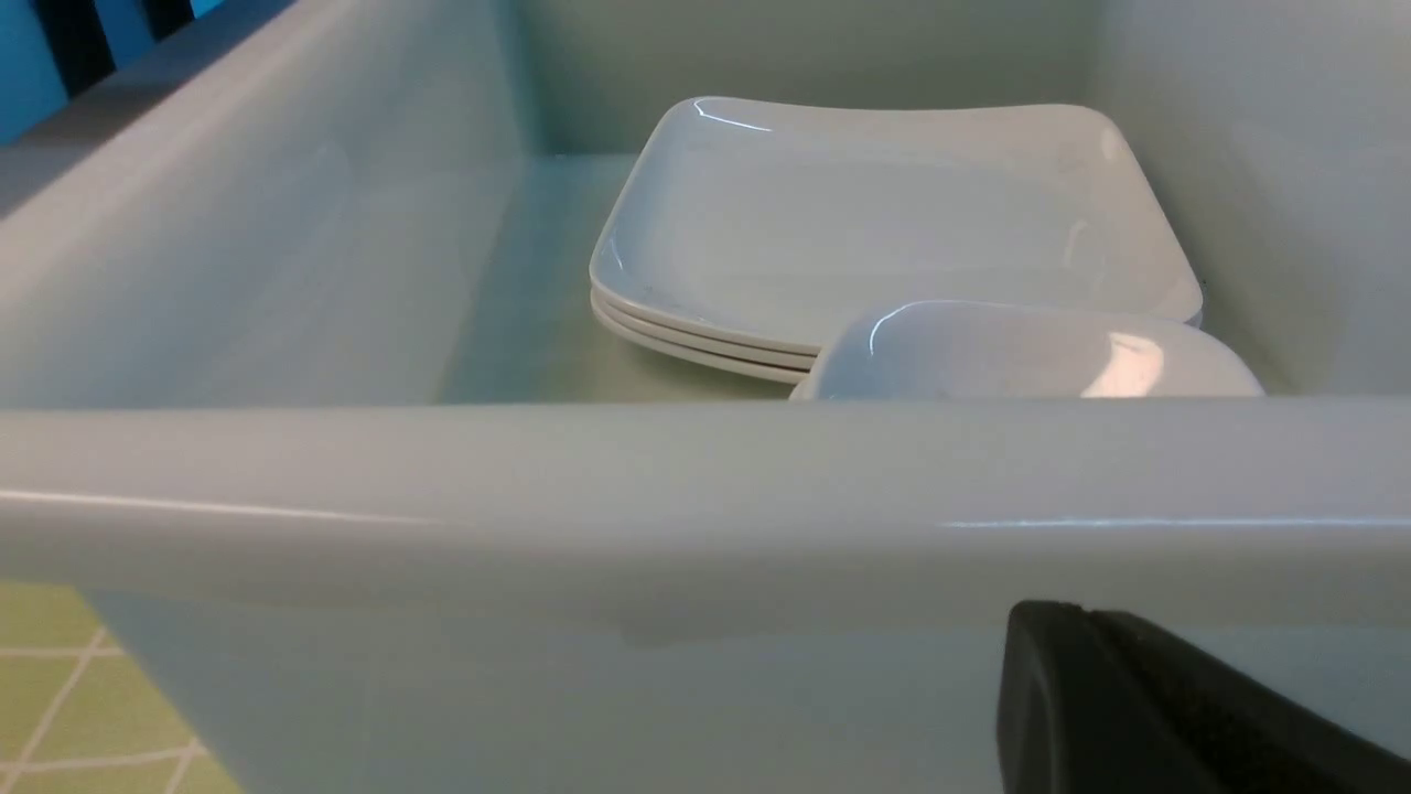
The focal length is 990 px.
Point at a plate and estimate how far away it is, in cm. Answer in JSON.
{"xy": [800, 216], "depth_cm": 46.1}
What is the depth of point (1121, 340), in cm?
30.7
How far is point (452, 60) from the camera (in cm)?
44.6
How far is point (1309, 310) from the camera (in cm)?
37.3
